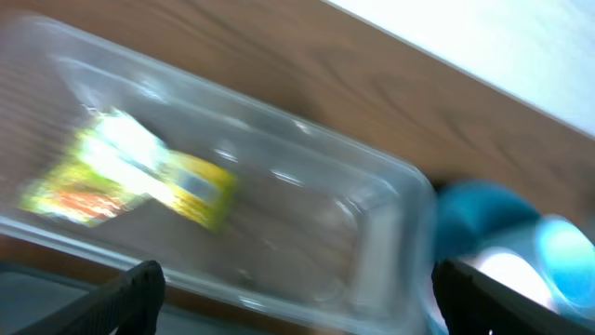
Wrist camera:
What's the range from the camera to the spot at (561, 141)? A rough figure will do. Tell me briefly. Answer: 0.47 m from the camera.
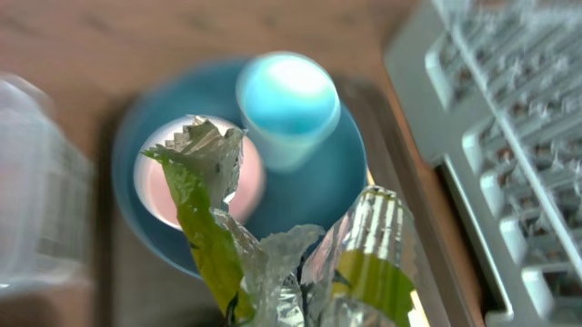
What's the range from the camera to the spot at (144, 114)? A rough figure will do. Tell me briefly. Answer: 0.25 m from the camera.
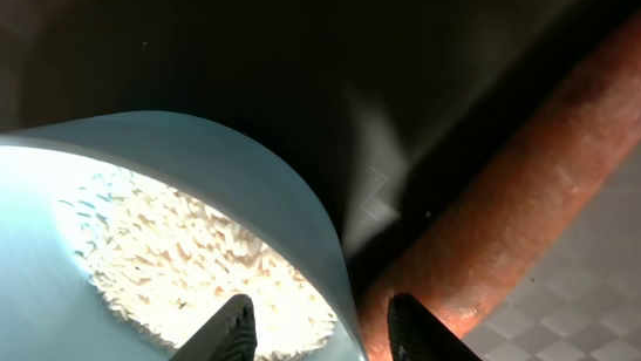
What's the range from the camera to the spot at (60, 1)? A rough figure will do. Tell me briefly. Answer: 0.10 m from the camera.
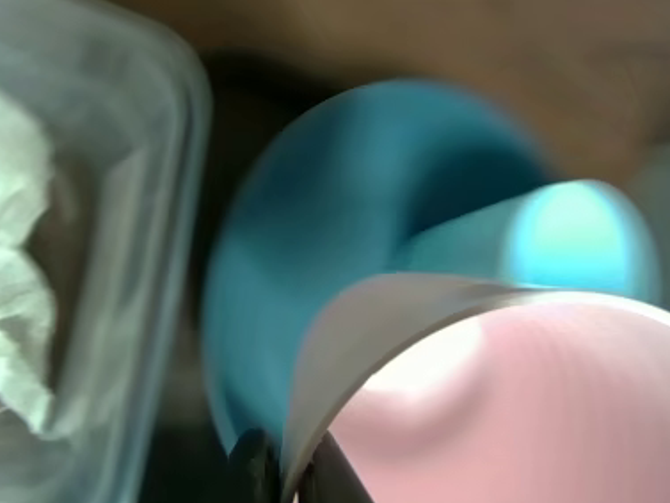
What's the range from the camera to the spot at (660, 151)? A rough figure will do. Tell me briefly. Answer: 0.40 m from the camera.
